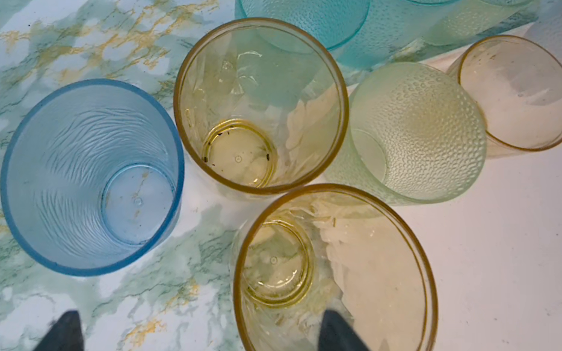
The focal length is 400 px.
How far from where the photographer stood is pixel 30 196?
0.614 feet

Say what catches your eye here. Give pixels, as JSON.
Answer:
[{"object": "blue tumbler", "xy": [92, 178]}]

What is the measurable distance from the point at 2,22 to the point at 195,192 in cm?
22.5

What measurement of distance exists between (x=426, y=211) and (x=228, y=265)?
15.5cm

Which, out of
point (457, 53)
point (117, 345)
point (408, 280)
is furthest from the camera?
point (457, 53)

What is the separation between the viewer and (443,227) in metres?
0.347

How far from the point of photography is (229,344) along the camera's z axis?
307 mm

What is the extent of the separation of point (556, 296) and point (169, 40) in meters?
0.342

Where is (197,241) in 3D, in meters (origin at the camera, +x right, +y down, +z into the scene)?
(-0.064, 0.045, 0.314)

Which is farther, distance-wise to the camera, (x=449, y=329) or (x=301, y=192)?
(x=449, y=329)

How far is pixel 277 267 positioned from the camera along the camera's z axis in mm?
319

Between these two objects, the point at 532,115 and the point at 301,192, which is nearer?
the point at 301,192

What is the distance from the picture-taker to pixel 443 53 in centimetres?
36.3

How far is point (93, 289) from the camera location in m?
0.293

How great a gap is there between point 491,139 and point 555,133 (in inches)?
1.77

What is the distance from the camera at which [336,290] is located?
31.7 centimetres

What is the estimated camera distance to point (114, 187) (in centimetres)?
30.3

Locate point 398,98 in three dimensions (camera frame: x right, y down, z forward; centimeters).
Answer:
(6.5, -4.3, 24.8)
